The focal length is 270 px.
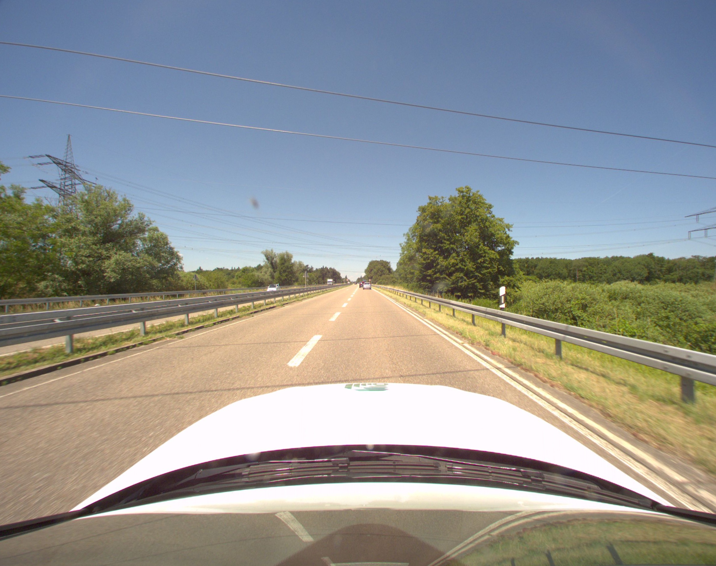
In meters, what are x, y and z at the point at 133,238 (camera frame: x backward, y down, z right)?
(-36.56, -5.82, -31.28)

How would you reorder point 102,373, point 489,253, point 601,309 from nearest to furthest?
point 102,373, point 601,309, point 489,253

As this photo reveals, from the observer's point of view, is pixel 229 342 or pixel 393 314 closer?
pixel 229 342

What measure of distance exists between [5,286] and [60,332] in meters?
27.7

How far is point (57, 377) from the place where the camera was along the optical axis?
4.53 m

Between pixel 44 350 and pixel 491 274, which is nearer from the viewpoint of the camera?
pixel 44 350

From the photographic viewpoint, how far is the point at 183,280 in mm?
43213

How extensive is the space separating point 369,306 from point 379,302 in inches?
120

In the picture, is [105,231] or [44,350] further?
[105,231]

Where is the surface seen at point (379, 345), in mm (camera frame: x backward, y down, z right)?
(-6438, 1520, 405)

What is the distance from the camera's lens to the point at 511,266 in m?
25.8

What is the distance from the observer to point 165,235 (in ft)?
118

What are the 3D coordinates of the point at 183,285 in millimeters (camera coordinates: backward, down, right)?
(-43027, 575, -28778)

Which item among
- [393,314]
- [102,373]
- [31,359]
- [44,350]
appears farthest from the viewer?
[393,314]

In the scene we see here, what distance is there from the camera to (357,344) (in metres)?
6.53

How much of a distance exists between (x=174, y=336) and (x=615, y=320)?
19611 millimetres

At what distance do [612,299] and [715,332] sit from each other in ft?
35.5

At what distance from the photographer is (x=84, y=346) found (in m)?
6.72

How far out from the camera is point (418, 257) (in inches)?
1285

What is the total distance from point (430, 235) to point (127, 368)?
24.9m

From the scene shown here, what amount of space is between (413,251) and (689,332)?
979 inches

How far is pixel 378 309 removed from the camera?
14.7m

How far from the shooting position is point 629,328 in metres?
13.4
